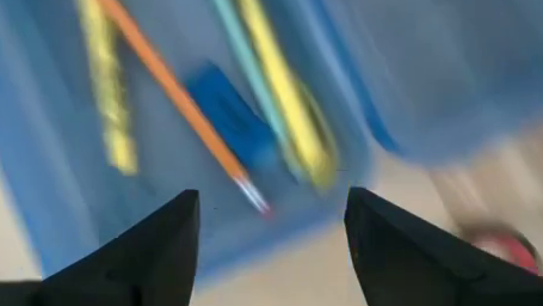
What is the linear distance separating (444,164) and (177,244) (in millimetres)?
154

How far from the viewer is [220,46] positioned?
188 mm

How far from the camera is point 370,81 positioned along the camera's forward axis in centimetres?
19.2

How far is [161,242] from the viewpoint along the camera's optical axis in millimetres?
71

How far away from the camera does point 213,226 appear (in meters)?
0.184

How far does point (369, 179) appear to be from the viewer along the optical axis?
0.191m

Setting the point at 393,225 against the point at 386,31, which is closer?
the point at 393,225

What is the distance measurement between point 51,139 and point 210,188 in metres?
0.080

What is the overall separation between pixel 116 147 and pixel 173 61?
50 millimetres

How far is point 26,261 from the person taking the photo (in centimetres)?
17.9

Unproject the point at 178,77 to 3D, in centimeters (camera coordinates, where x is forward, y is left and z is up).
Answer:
(18.6, 4.6, 3.7)

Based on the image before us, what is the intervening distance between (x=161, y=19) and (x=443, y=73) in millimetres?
140

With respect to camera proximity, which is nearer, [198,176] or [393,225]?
[393,225]

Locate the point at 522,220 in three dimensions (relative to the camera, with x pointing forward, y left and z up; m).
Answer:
(0.196, -0.118, -0.032)

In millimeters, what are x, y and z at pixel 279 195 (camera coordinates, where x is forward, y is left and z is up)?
(187, -3, -20)

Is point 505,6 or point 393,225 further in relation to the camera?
point 505,6

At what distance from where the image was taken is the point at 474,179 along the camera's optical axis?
0.195 metres

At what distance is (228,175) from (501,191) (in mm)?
131

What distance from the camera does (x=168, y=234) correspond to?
0.075 meters

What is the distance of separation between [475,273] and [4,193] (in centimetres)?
19.9

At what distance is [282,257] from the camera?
187mm
